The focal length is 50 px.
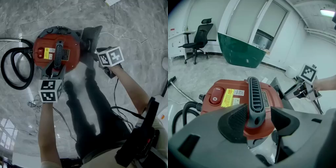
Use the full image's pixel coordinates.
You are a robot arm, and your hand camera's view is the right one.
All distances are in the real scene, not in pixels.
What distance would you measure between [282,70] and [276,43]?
139.0 centimetres

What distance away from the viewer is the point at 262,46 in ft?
5.401

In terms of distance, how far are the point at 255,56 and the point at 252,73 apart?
41.0 centimetres

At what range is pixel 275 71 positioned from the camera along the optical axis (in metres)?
1.738

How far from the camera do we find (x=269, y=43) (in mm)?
1562

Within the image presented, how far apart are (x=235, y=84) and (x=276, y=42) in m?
2.116

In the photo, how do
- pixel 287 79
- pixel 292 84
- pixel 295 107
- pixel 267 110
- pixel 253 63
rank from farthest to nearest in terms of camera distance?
pixel 287 79 > pixel 292 84 > pixel 253 63 > pixel 295 107 > pixel 267 110

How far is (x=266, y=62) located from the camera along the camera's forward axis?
6.190 ft

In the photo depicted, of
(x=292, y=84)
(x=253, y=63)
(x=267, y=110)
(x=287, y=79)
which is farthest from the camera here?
(x=287, y=79)

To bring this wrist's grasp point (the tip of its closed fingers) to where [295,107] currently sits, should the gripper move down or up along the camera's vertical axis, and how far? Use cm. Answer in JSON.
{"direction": "down", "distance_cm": 40.8}

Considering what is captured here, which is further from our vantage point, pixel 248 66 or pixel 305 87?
pixel 248 66

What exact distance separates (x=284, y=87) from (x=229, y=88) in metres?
1.292

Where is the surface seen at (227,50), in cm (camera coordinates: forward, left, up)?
(86.8, 52.5, 67.1)

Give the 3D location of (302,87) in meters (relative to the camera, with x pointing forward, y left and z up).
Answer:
(0.141, -0.203, -0.017)

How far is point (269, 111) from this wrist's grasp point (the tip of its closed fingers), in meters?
0.045

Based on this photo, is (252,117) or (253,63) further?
(253,63)

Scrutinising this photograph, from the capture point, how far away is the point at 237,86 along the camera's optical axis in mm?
174

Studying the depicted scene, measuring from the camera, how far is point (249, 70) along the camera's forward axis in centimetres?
116.8

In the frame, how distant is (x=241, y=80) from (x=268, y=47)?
1814 mm

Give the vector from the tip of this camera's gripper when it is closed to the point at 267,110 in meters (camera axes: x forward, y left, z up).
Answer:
(0.021, -0.020, -0.025)

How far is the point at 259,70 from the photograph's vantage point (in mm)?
1353

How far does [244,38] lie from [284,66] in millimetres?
2148

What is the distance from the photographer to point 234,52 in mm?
903

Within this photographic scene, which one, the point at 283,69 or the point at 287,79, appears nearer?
the point at 287,79

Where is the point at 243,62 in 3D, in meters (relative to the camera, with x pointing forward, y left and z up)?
(1.143, 0.201, 0.506)

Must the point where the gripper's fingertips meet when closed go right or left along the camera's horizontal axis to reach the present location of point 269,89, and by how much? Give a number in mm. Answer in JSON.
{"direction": "right", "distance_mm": 48}

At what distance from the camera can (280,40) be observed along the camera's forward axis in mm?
1277
